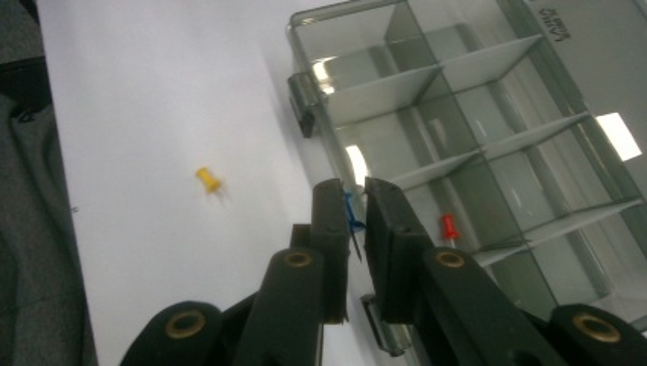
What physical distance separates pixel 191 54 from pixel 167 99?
34mm

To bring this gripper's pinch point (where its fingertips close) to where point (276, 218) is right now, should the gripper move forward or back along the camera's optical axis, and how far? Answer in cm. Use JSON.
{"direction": "forward", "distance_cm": 7.0}

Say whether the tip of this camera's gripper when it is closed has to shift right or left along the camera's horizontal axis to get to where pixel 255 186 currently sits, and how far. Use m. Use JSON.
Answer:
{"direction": "left", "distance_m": 0.046}

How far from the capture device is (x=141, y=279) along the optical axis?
0.17 m

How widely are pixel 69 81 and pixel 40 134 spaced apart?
0.266ft

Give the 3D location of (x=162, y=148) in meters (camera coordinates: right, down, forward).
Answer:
(-0.091, -0.020, 0.188)

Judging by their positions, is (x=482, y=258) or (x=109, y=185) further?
(x=109, y=185)

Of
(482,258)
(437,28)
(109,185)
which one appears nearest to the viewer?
(482,258)

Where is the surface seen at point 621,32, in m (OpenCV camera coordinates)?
(0.213, -0.107, 0.236)

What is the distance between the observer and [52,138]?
0.805 feet

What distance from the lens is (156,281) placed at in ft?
0.56

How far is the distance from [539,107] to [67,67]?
0.961 feet

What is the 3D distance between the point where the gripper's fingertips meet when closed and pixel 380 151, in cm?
9.1

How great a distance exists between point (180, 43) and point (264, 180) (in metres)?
0.10

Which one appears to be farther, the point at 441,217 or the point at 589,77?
the point at 589,77

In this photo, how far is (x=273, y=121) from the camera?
0.20 m

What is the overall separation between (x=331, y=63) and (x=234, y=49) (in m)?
0.06

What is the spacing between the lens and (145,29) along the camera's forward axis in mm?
207

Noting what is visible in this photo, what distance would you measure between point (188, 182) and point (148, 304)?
66 millimetres

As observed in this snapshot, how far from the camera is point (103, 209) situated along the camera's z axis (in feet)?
0.58

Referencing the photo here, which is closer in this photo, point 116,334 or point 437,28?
point 116,334

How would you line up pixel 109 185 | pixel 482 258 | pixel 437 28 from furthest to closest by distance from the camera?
pixel 437 28
pixel 109 185
pixel 482 258

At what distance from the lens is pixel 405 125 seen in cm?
20.1

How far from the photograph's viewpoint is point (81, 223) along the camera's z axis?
0.17 metres

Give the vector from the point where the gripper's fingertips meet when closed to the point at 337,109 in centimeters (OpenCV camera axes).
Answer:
(-0.1, -4.5, 6.1)

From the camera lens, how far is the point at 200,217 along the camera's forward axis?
0.18 m

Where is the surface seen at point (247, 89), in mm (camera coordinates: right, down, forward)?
(-45, -57, 201)
